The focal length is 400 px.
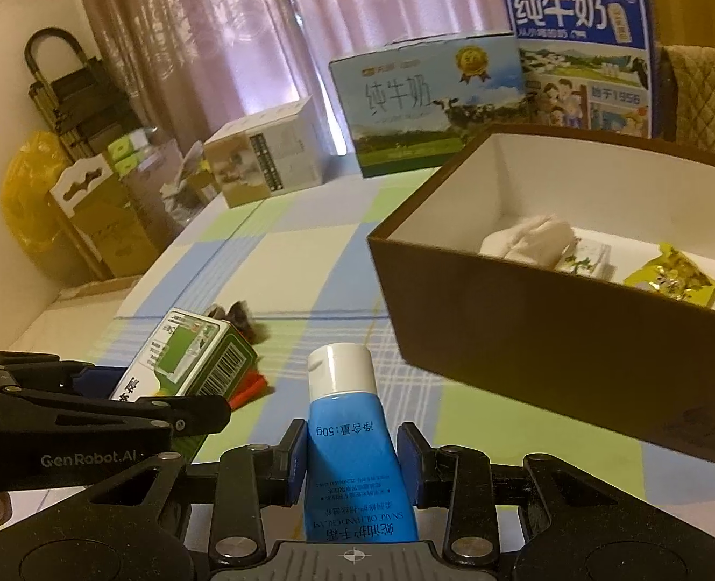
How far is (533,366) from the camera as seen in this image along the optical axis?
234 millimetres

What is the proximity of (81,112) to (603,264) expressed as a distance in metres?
2.10

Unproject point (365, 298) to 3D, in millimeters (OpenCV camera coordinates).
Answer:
(8, 8, 406)

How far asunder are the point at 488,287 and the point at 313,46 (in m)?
1.51

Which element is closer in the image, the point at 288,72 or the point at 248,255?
the point at 248,255

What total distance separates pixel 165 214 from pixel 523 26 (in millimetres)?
1215

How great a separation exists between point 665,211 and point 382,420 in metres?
0.38

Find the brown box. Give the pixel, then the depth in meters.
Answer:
(543, 339), 0.215 meters

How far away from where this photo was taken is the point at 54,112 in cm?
132.2

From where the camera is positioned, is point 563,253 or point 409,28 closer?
point 563,253

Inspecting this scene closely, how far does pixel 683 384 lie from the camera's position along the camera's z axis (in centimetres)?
16.4

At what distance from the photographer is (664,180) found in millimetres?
301

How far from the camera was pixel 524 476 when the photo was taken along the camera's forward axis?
7.9 cm

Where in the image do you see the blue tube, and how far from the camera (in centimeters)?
[349, 436], 12.7 centimeters

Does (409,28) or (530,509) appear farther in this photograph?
(409,28)

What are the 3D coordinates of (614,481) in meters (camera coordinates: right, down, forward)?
(0.164, 0.115, 0.195)

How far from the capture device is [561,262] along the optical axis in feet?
1.08

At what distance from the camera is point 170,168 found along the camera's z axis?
4.324 ft

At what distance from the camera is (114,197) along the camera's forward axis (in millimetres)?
1106
